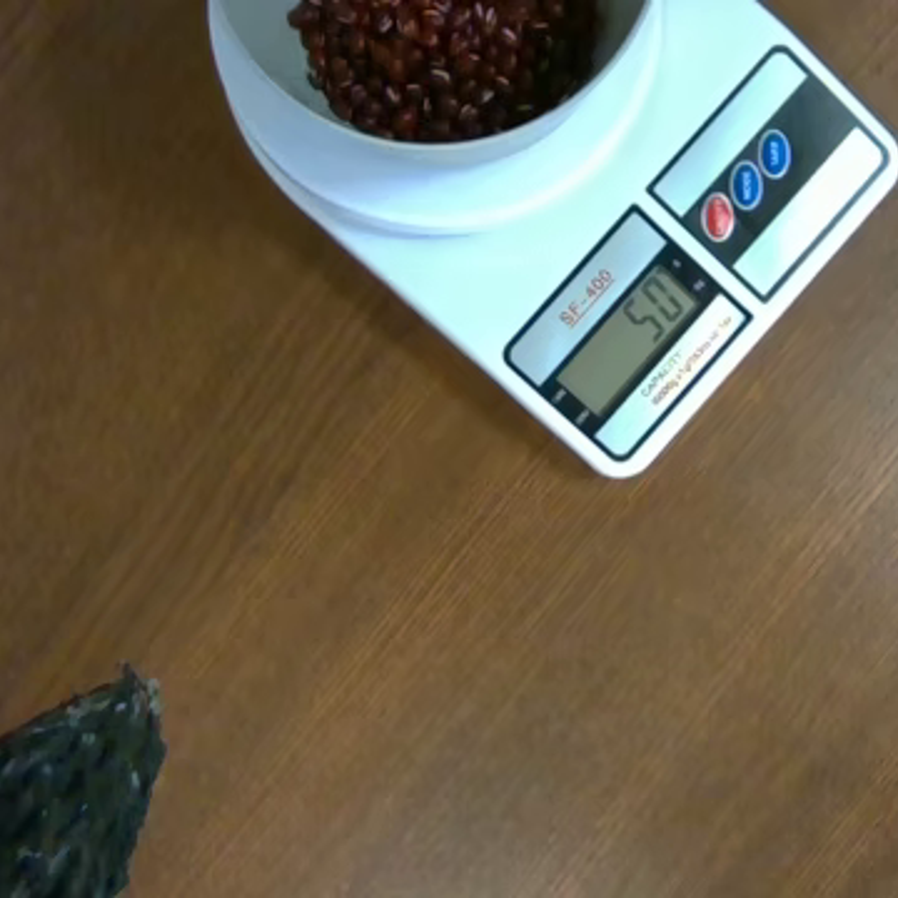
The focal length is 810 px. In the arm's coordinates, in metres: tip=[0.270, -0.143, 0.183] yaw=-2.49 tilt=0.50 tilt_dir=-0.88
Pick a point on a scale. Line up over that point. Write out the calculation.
Scale: pixel (602, 258)
Going straight down, the gripper lands at: (559, 568)
Error right in the picture ≈ 0.014 m
Error up in the picture ≈ 0.105 m
Picture right, in the arm's axes = (cos(yaw), sin(yaw)) = (cos(-2.49), sin(-2.49)) = (-0.795, -0.606)
Picture up, in the arm's axes = (-sin(yaw), cos(yaw)) = (0.606, -0.795)
Move = error right · picture right + error up · picture up = 0.014 · (-0.795, -0.606) + 0.105 · (0.606, -0.795) = (0.052, -0.092) m
Goal = tip + move = (0.270, -0.143) + (0.052, -0.092) = (0.322, -0.235) m
Distance to move = √(0.052² + (-0.092)²) = 0.106 m
Lined up to begin with (within 0.02 m)? 0.106 ≥ 0.02, so no
